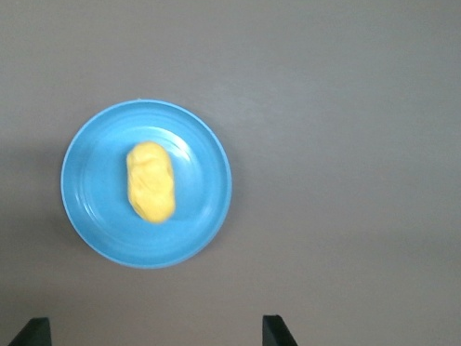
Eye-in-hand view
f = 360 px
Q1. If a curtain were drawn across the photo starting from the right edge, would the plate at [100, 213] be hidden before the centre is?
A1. no

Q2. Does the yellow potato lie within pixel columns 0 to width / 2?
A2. yes

